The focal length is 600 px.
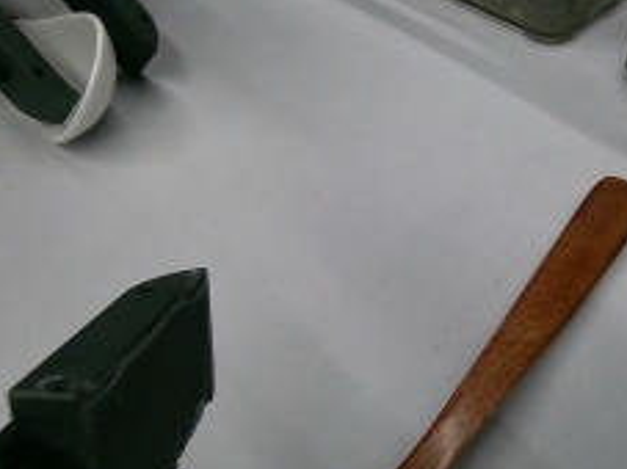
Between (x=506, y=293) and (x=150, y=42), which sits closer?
(x=506, y=293)

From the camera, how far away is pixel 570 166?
0.17 meters

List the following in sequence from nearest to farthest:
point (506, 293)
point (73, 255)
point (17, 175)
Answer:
point (506, 293) → point (73, 255) → point (17, 175)

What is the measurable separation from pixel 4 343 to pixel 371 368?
0.09 meters

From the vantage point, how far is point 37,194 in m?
0.20

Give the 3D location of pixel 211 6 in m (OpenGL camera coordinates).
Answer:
(-0.042, 0.096, -0.263)

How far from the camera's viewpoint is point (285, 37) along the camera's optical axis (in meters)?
0.24

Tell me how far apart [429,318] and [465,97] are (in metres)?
0.09

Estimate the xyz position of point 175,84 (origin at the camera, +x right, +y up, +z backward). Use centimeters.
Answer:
(-4.9, 5.5, -22.8)

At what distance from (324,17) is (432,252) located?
0.13 m

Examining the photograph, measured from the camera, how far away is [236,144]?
0.659 ft

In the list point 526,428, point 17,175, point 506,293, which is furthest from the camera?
point 17,175

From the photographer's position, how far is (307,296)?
156 mm

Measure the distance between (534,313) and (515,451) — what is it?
1.28 inches

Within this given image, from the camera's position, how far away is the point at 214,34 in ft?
0.81

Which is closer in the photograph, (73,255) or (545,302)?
(545,302)

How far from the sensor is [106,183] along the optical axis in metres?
0.20

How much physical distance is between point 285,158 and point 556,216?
84 mm

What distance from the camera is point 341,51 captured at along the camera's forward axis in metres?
0.23

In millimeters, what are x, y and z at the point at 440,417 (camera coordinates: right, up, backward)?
(26, -38, -121)

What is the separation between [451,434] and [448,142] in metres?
0.10

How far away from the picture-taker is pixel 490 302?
0.482 feet
